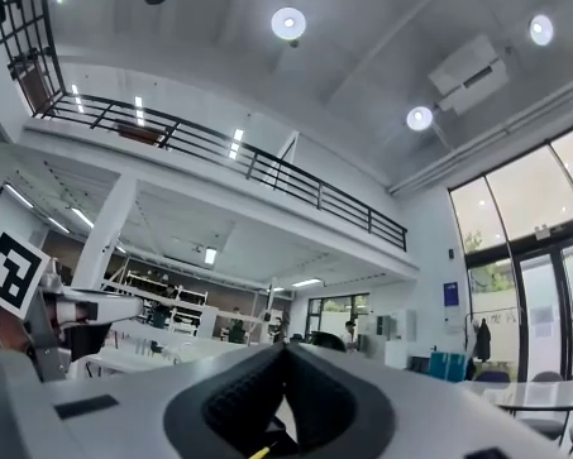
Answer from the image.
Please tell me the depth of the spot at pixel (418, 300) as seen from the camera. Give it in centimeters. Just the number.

354.7

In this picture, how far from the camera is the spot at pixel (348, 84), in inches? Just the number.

149.0

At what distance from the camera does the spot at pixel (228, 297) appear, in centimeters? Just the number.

685.1

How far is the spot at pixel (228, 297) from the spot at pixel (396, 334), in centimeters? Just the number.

581.1

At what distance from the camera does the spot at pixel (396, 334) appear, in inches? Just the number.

132.0

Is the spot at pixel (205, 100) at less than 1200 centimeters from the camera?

Yes

